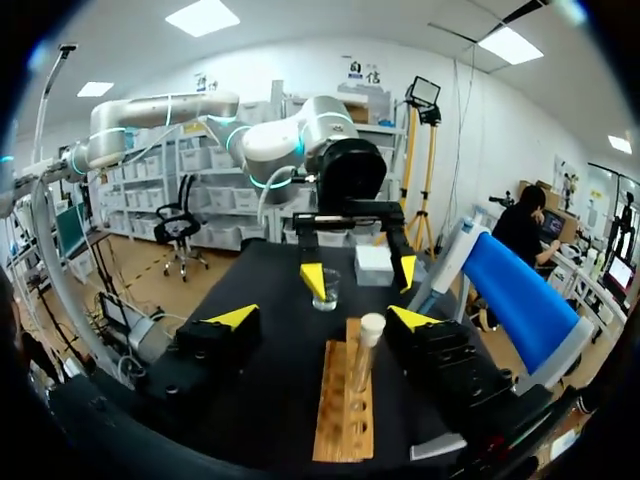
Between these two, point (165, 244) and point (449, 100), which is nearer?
point (449, 100)

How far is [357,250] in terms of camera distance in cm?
63.7

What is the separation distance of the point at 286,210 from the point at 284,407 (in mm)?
1813

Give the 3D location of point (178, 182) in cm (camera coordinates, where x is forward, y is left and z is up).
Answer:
(191.9, 163.9, 57.6)

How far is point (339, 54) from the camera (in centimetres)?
176.8

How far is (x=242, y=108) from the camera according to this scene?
1.641m

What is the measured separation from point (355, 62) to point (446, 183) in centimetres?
179.0

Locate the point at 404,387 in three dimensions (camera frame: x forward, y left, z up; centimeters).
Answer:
(27.5, -14.0, -26.7)

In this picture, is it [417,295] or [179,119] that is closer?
[417,295]

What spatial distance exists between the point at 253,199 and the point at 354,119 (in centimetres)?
120.5

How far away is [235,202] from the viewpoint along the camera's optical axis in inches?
77.70

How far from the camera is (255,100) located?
2.020 meters

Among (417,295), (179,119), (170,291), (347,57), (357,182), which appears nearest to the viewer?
(357,182)

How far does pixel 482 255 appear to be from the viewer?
232 mm

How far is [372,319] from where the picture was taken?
17.0 centimetres

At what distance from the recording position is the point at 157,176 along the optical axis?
1898 mm

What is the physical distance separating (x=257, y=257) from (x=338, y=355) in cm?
46.1

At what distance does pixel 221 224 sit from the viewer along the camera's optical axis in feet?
6.997

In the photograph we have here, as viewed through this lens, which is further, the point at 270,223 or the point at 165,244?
the point at 165,244

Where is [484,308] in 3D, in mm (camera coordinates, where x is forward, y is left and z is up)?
(1228, -1260, -589)

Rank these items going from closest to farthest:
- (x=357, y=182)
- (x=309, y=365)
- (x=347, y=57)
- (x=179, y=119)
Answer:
(x=357, y=182)
(x=309, y=365)
(x=179, y=119)
(x=347, y=57)

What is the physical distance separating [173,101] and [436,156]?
8.176 feet

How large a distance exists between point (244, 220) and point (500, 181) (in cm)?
337.2
